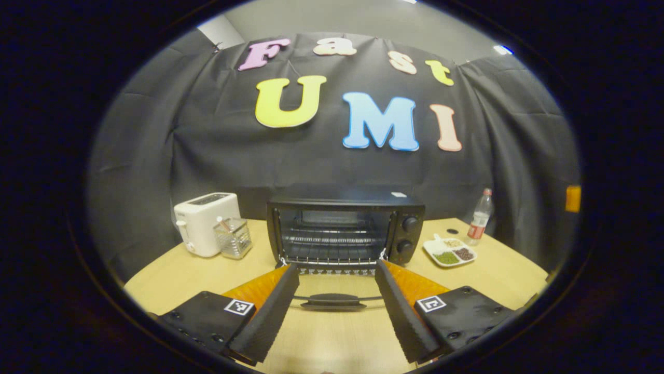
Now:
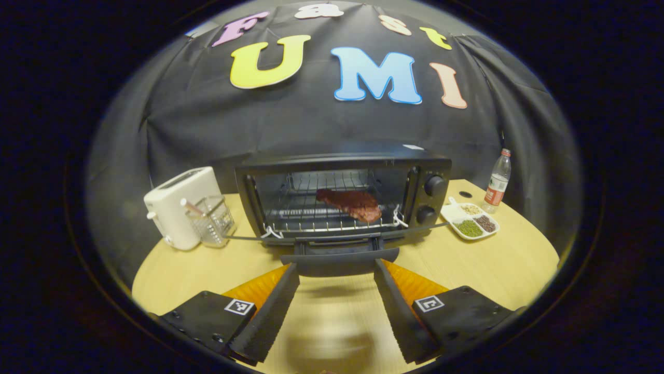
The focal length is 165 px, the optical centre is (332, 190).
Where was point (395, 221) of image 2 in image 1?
[381, 253]
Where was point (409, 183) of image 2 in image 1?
[391, 223]
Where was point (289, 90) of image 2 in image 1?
[305, 133]
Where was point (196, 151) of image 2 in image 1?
[219, 176]
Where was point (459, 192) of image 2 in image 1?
[447, 229]
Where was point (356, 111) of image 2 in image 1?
[361, 158]
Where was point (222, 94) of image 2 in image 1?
[247, 127]
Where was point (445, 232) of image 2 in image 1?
[424, 261]
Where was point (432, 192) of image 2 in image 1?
[408, 229]
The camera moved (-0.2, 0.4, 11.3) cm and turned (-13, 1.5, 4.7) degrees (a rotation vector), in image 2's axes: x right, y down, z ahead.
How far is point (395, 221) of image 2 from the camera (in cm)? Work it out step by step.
In image 1: (381, 253)
Lens distortion: too large to triangulate
Depth: about 30.3 cm
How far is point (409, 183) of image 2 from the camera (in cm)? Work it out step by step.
In image 1: (391, 223)
Lens distortion: too large to triangulate
Depth: about 25.2 cm
